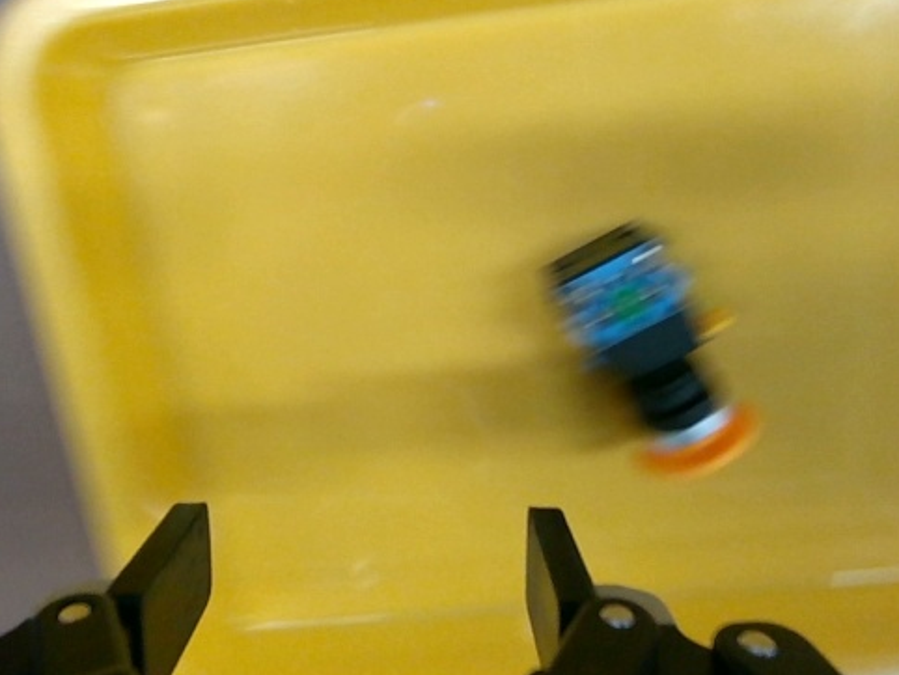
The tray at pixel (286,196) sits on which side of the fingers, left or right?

left

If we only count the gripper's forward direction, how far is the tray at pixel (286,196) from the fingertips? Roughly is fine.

3in

